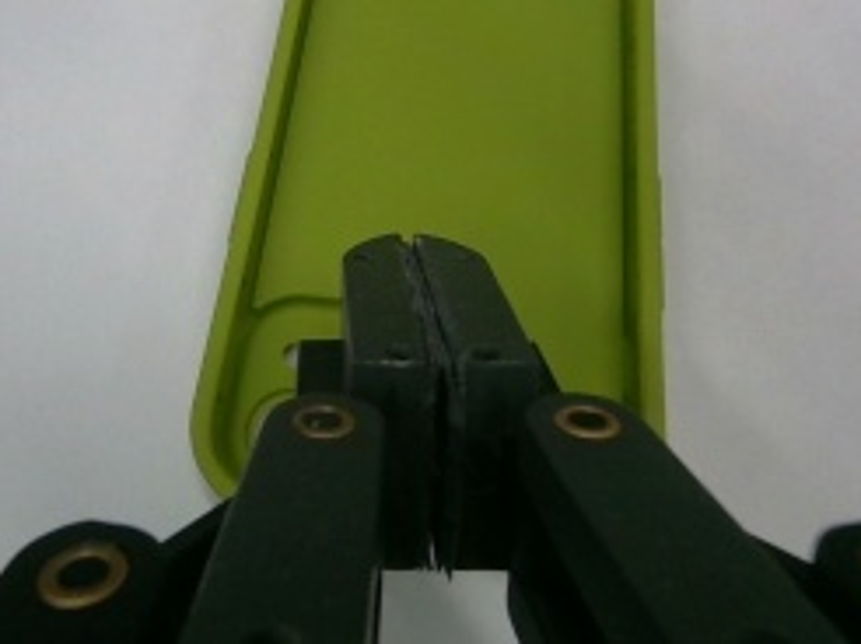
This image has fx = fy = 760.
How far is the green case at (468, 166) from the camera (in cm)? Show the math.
True span ≈ 7.8 cm
Edges: (250, 166), (656, 166)
Span in the image = 656 − 250 = 406 px
Depth = focal length × true span ÷ span in the image = 760 × 7.8 ÷ 406 = 14.6 cm
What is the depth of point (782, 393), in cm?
13.3
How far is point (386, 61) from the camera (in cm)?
16.5
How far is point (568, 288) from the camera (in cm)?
14.2
